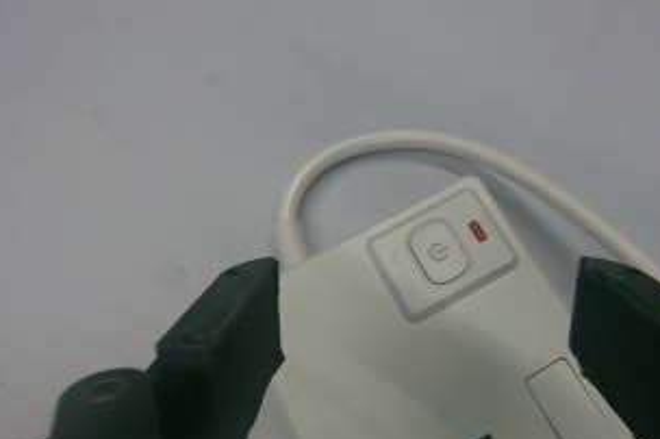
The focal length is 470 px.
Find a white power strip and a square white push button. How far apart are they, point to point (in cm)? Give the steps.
White power strip: pixel (457, 429), depth: about 12.7 cm
Square white push button: pixel (437, 248), depth: about 14.0 cm
Gap in the image plane: about 4.9 cm
Depth gap = 14.0 - 12.7 = 1.3 cm
Distance = sqrt(gap in the image plane^2 + depth gap^2) = sqrt(4.9^2 + 1.3^2) = 5.1 cm
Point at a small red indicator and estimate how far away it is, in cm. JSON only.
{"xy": [474, 224], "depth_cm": 14.1}
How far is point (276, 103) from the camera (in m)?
0.187
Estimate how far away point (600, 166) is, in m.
0.174
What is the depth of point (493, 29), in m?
0.193
